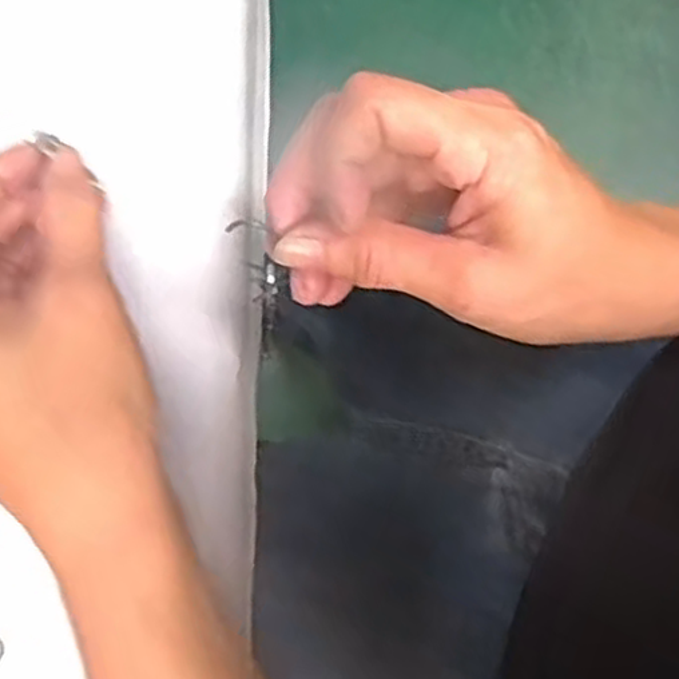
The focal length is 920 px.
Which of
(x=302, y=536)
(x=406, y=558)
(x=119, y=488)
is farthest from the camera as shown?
(x=302, y=536)

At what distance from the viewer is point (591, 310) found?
272 millimetres

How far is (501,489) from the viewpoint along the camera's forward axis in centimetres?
39.1

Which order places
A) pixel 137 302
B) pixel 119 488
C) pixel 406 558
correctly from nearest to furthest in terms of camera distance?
pixel 119 488 < pixel 137 302 < pixel 406 558

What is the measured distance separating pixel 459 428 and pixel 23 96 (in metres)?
0.238

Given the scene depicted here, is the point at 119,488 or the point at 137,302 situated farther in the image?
the point at 137,302

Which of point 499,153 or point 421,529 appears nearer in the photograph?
point 499,153

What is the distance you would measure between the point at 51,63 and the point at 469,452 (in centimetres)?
24.2

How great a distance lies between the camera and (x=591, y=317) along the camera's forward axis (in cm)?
27.3

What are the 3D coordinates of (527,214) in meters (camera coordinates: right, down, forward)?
(0.051, -0.035, 0.253)

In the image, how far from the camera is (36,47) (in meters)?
0.354

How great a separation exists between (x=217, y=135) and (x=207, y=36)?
0.147 feet

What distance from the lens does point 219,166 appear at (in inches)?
14.72

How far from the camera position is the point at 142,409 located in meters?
0.246

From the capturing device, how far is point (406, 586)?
15.60 inches

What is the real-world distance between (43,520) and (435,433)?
232 millimetres

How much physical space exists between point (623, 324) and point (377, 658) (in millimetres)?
191

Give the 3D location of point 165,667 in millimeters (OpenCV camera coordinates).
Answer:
(-43, 79, 236)

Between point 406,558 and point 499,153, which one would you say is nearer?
point 499,153

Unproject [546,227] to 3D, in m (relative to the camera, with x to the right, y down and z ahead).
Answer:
(0.057, -0.031, 0.255)

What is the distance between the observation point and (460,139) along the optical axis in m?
0.245

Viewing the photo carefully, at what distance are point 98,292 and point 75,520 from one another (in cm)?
5.9

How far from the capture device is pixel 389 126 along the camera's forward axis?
244mm
